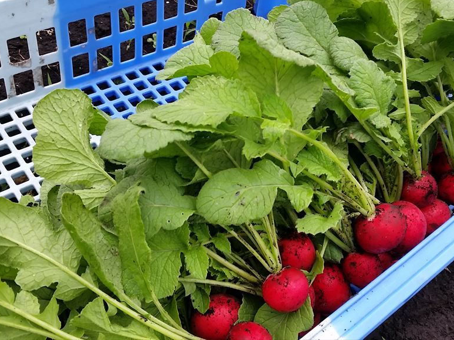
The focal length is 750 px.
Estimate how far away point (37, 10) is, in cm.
72.2
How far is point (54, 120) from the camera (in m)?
0.57
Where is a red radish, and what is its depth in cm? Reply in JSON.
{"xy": [380, 230], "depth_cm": 59.2}
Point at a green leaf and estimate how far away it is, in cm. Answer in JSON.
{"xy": [13, 242], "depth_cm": 51.9}
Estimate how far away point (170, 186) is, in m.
0.54
